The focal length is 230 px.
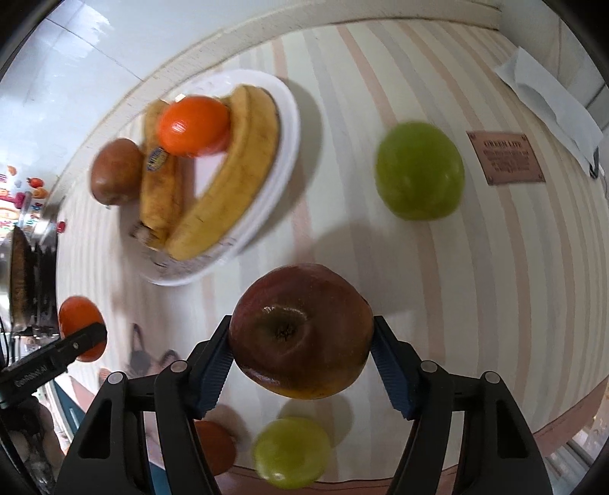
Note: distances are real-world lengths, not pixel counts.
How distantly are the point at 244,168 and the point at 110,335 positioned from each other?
288mm

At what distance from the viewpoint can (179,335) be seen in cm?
18.8

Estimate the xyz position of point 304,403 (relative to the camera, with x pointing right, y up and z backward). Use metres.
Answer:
(0.002, -0.107, -0.151)

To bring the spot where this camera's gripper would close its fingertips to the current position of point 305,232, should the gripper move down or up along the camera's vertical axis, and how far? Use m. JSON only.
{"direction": "up", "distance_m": 0.055}

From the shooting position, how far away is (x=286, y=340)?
0.09 meters

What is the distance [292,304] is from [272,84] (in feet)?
0.57

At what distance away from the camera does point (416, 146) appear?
0.341 ft

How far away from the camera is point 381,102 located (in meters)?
0.16

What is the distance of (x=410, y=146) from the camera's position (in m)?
0.11

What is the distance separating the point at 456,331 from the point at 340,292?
0.10 metres

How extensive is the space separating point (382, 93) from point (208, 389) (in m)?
0.23

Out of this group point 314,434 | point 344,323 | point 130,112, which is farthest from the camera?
point 130,112

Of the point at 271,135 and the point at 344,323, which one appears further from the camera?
the point at 271,135

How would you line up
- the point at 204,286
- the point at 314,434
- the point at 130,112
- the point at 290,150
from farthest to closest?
the point at 130,112 → the point at 204,286 → the point at 290,150 → the point at 314,434

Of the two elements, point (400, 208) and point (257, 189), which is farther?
point (257, 189)

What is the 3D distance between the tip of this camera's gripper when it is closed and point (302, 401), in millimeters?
72

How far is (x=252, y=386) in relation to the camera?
0.16m

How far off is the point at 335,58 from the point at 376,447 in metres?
0.35

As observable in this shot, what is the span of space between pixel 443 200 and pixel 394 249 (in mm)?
49

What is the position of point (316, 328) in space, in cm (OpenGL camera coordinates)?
(0.5, -2.6, -8.5)

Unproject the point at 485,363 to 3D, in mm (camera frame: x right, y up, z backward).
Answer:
(130, -75, -117)

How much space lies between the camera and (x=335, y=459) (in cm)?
13.7

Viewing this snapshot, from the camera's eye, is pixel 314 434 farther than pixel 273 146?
No

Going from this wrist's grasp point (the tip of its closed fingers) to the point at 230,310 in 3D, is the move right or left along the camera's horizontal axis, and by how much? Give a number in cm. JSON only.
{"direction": "left", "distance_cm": 5.7}

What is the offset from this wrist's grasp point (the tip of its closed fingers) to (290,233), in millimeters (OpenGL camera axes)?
(-9, 54, -38)

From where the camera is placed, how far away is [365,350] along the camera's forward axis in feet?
0.31

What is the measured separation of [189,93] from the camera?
0.19 metres
